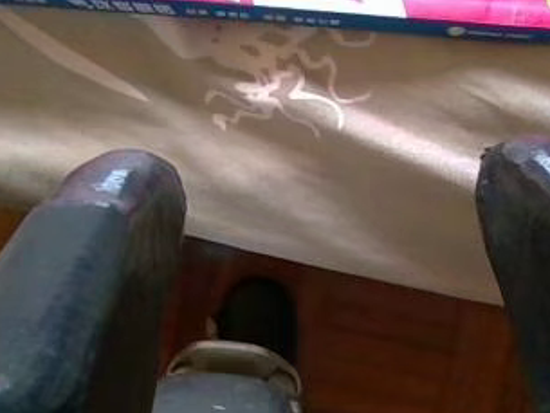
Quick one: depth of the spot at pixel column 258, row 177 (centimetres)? 25.4 cm
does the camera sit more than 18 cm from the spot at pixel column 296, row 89 yes
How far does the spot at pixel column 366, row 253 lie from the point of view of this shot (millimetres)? 262 mm
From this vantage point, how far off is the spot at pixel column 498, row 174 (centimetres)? 9.3 cm
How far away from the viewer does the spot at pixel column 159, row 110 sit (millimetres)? 246 mm
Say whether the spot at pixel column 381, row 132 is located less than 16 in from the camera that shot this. yes
